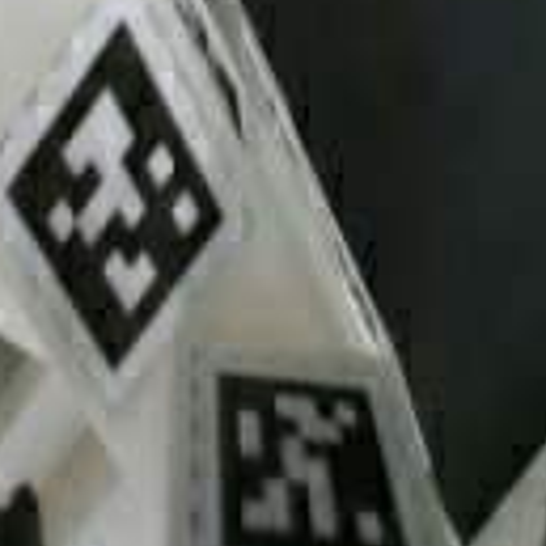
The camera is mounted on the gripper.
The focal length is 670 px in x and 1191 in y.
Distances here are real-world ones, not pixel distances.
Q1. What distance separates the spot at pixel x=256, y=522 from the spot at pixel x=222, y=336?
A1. About 1.3in

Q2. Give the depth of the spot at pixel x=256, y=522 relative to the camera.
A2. About 2.5in

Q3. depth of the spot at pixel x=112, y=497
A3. About 3.9in

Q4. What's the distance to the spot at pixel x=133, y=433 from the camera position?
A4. About 3.8in

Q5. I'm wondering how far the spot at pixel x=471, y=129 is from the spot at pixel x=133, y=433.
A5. About 5.3in

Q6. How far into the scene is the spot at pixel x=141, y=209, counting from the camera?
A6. About 3.5in

